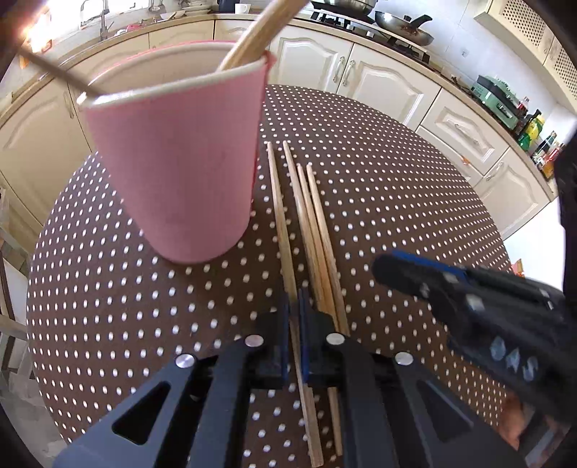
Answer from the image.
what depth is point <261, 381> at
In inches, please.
2.5 in

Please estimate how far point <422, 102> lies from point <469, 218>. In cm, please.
77.4 cm

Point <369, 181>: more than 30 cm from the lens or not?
No

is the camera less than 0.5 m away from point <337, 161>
Yes

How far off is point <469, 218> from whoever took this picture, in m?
0.212 m

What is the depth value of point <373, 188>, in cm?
19.3 cm

